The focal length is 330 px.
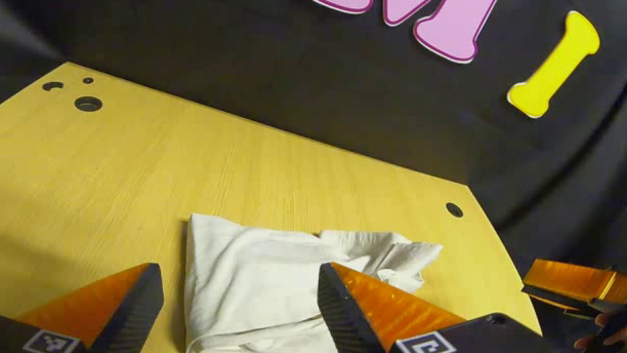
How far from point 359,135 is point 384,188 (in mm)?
149

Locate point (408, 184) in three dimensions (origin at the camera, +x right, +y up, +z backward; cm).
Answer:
(23.7, -2.8, -79.9)

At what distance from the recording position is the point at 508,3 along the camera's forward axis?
42.2 centimetres

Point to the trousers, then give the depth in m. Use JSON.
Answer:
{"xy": [254, 290], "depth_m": 0.392}

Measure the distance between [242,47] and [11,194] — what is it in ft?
1.498

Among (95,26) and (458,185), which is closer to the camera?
(95,26)

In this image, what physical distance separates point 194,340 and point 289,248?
0.213 meters

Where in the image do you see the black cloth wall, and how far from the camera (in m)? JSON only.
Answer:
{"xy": [223, 24], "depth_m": 0.452}

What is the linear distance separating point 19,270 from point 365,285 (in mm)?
391

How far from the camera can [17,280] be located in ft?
0.825

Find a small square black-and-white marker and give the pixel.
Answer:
(49, 344)

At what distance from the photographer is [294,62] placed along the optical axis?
528 mm

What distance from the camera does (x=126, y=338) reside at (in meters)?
0.085

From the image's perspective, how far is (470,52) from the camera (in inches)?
20.12

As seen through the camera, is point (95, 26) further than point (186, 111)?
No

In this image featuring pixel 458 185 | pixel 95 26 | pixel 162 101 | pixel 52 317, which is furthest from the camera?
pixel 458 185

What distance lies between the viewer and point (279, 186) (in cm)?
60.1

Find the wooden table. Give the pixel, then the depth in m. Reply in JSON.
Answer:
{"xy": [29, 198], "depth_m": 0.333}

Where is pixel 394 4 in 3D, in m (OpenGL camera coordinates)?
(0.141, 0.288, -0.433)

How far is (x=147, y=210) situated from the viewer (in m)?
0.433

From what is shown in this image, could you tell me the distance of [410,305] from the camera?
11.4 cm
